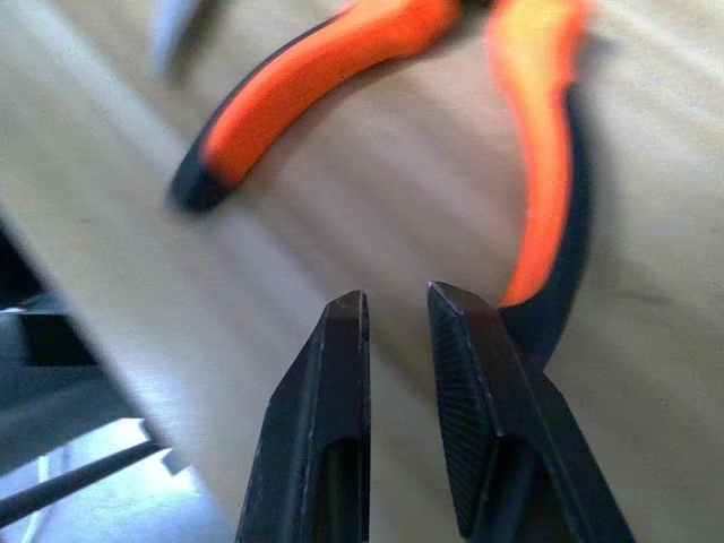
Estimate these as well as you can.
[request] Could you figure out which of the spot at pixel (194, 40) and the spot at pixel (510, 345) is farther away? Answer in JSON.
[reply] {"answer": "spot at pixel (194, 40)"}
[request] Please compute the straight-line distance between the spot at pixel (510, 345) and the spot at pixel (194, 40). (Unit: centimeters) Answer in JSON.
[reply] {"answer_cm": 13}
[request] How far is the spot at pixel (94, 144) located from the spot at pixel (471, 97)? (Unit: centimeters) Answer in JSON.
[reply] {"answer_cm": 11}
